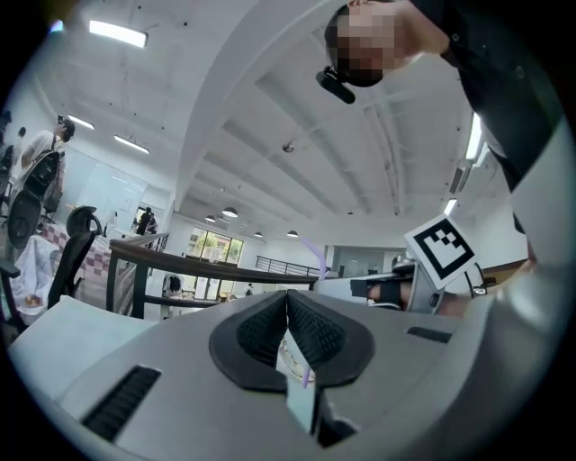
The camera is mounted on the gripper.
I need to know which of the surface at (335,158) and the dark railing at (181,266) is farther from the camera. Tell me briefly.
It would be the surface at (335,158).

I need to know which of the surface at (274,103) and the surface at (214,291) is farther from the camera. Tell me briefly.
It would be the surface at (214,291).

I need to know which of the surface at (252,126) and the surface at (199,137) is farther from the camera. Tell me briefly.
It would be the surface at (252,126).

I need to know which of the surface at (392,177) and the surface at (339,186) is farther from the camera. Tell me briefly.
It would be the surface at (339,186).

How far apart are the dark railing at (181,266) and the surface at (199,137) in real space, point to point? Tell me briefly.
It comes to 4.6 feet.

